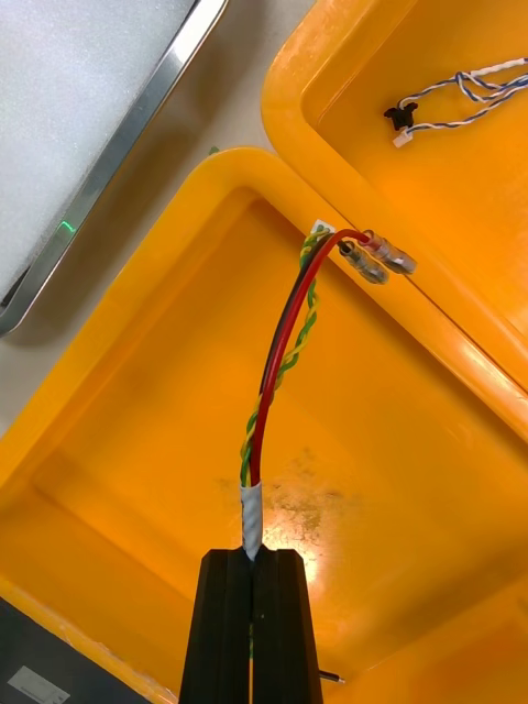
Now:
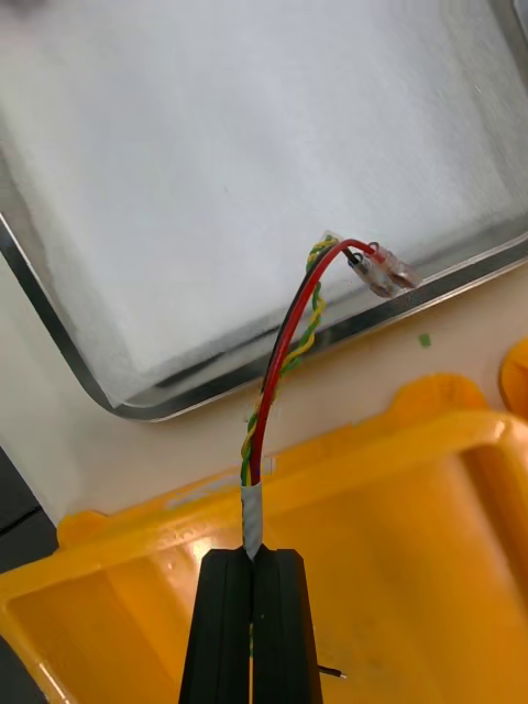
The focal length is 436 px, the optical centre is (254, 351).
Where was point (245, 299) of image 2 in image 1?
[44, 188]
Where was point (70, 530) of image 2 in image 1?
[21, 479]
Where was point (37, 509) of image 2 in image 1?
out of view
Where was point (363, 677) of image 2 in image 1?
[330, 515]
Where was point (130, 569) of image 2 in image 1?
[86, 495]
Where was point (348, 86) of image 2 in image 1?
out of view
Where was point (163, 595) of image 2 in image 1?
[125, 509]
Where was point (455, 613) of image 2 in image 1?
[378, 413]
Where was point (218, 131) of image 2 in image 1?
out of view
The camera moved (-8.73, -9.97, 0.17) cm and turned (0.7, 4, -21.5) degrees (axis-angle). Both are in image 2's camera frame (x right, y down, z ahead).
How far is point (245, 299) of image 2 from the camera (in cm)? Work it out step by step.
In image 1: (44, 188)
Lens distortion: small
With the camera's turn undone = (44, 188) rotated by (-0.7, -4, 21.5) degrees = (84, 116)
Shift in y = 116 - 299 = -183 px
Pixels from centre = 116 - 351 = -235 px
Depth = (focal length · move down - pixels from centre · move ahead) / shift = (436 · (-9.97) - (-235) · 0.17) / (-183) = (-4346.92 - (-39.95)) / (-183) = -4306.97 / (-183) = 23.5 cm
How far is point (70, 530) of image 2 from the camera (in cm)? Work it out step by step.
In image 1: (21, 479)
Lens distortion: small
With the camera's turn undone = (21, 479) rotated by (-0.7, -4, 21.5) degrees = (-54, 386)
Shift in y = 386 - 530 = -144 px
Pixels from centre = 386 - 351 = 35 px
Depth = (focal length · move down - pixels from centre · move ahead) / shift = (436 · (-9.97) - 35 · 0.17) / (-144) = (-4346.92 - 5.95) / (-144) = -4352.87 / (-144) = 30.2 cm
